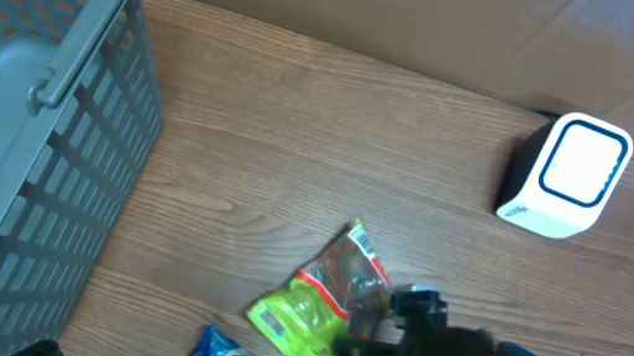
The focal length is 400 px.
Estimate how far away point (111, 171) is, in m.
0.368
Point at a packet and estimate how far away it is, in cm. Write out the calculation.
Position in the image: (330, 303)
Opposite edges: (285, 355), (385, 274)
Apparent size = √((385 - 285)² + (355 - 274)²) = 129 px
Actual size ≈ 14.3 cm
Distance from the camera = focal length × actual size / apparent size = 400 × 14.3 / 129 = 44.3 cm
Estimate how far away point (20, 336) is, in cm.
32.3
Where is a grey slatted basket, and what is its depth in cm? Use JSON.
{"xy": [16, 101], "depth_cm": 48.3}
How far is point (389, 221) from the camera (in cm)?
49.4
